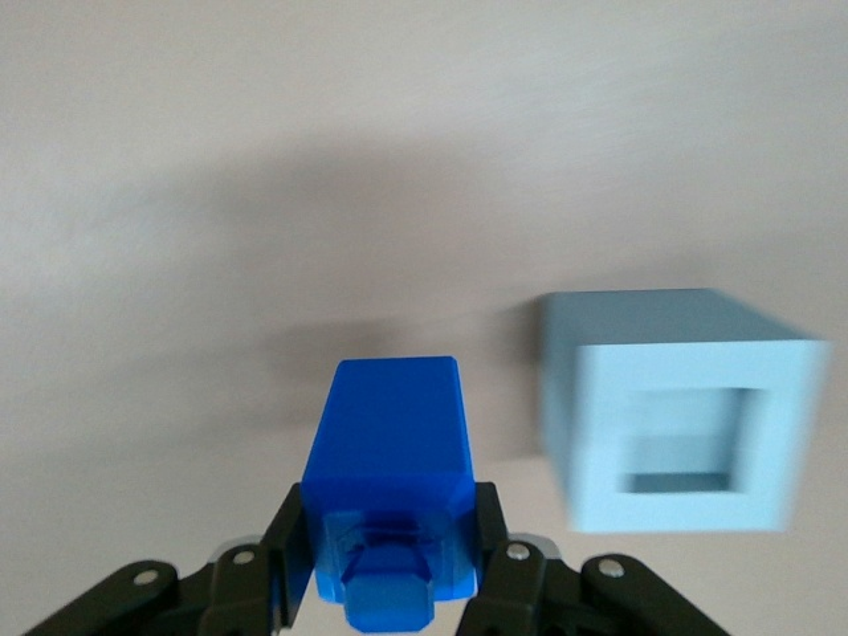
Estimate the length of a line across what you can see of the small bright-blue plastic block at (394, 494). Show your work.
Physical span ≈ 4.4 cm
Edges: (303, 498), (475, 492)
Span in pixels = √((475 − 303)² + (498 − 492)²) = 172 px
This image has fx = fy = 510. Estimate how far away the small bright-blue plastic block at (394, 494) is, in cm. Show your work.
Distance = focal length × physical span / span in pixels = 510 × 4.4 / 172 = 13.0 cm
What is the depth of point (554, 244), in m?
0.265
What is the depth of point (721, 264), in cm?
26.7
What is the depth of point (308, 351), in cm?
28.6
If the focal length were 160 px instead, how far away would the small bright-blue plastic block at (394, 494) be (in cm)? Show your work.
Distance = focal length × physical span / span in pixels = 160 × 4.4 / 172 = 4.1 cm
